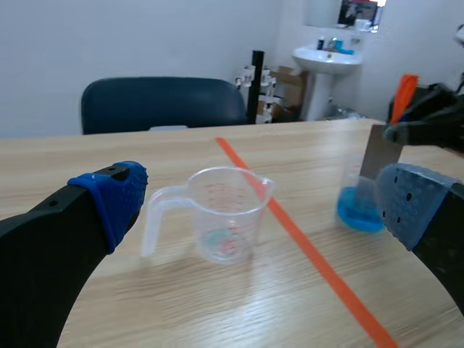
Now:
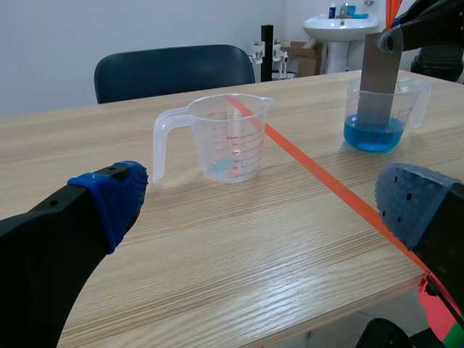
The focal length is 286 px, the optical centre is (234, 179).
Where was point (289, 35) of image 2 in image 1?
[278, 60]
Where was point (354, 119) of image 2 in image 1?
[349, 196]
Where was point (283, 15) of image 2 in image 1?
[274, 41]
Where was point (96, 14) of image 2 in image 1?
[86, 20]
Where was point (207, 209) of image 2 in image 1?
[199, 298]
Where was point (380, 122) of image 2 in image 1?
[375, 206]
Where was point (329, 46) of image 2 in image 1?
[315, 76]
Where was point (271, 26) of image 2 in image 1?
[262, 52]
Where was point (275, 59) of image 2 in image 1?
[263, 84]
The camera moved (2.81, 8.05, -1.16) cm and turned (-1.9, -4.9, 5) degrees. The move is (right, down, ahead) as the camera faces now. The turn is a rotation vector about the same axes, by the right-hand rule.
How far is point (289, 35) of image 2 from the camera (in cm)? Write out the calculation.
Same point in image 1: (278, 60)
Lens distortion: small
Without the rotation = (278, 60) rotated by (1.9, 4.9, -5) degrees = (293, 42)
Shift in y = 42 - 35 = 7 px, too small to triangulate
Depth ≈ 251.7 cm
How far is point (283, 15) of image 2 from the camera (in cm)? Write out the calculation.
Same point in image 1: (274, 41)
Lens distortion: small
Without the rotation = (274, 41) rotated by (1.9, 4.9, -5) degrees = (287, 23)
Shift in y = 23 - 15 = 8 px, too small to triangulate
Depth ≈ 236.8 cm
